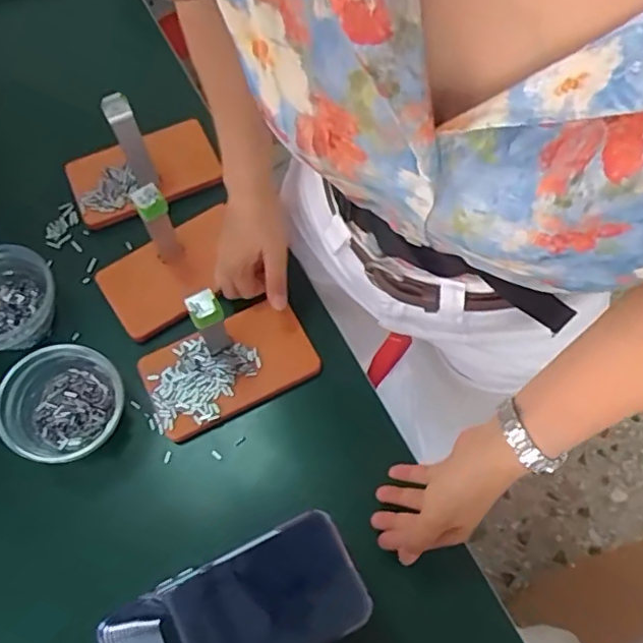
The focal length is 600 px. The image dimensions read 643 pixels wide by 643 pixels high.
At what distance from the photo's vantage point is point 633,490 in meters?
1.228

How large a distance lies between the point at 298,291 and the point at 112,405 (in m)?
0.219

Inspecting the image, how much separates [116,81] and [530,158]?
3.244 feet

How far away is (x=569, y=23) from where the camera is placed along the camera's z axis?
0.656 ft

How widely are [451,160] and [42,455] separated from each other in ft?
1.501

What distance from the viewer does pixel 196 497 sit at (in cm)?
58.1

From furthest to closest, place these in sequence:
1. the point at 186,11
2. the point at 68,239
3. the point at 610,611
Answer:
the point at 610,611 → the point at 68,239 → the point at 186,11

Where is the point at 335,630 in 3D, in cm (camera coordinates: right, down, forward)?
(0.9, 19.8, 37.3)

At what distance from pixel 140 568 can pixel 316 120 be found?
1.631 ft

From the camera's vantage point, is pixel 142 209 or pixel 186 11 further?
pixel 142 209

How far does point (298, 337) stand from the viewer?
2.037 feet

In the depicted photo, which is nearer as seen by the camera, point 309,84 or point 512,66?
point 512,66

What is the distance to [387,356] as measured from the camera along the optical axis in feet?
3.035

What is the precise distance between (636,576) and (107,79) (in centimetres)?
118.0

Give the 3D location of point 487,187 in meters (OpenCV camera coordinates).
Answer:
(0.068, -0.055, 0.249)

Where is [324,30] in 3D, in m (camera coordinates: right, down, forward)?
(0.001, -0.113, 0.237)

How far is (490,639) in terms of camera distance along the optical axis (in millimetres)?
482

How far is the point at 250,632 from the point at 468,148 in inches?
12.06

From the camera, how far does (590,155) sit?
22.0 cm

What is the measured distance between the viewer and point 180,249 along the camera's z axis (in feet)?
2.211

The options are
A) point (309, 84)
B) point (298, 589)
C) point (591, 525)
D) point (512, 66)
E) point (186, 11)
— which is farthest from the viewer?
point (591, 525)

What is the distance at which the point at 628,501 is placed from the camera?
121.4cm

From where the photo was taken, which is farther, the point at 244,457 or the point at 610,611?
the point at 610,611
